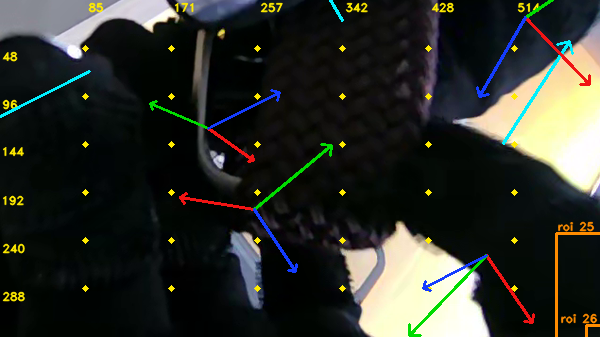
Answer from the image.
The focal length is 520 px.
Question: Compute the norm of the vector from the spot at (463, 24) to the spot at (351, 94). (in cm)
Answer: Estimated: 3.9 centimetres.

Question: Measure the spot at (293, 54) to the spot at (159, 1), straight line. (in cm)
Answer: My estimate is 43.3 centimetres.

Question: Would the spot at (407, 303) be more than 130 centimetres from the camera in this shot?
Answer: No

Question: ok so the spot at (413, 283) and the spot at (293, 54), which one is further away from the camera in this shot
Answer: The spot at (413, 283) is the more distant one.

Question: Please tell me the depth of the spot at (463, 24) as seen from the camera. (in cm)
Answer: Its depth is about 11.8 centimetres.

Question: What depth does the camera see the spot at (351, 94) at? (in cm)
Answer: Its depth is about 9.6 centimetres.

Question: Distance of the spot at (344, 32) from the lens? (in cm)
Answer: Around 9.8 centimetres.

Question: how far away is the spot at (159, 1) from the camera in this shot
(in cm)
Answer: Its depth is about 48.5 centimetres.

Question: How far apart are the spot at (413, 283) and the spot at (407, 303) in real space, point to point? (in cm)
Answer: 2.2 centimetres

